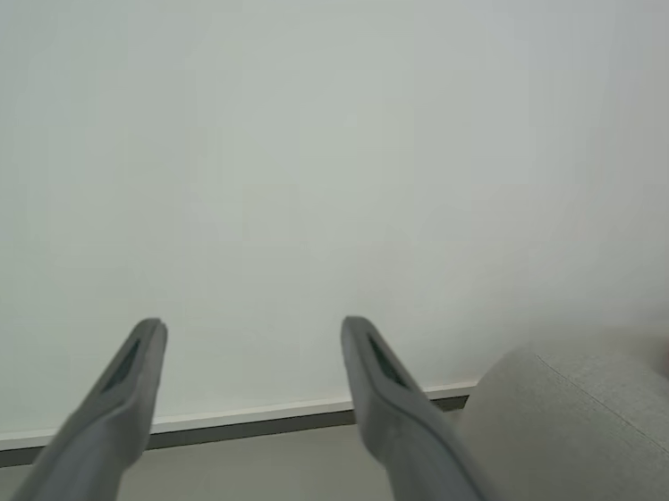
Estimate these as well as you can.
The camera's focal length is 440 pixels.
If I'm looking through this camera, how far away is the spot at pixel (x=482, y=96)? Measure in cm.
Estimated at 72.8cm.

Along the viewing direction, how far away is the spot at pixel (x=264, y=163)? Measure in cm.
61.8cm or so.

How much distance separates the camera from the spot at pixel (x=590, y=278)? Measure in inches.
Approximately 39.4in.

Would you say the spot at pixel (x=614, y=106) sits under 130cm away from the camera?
Yes.

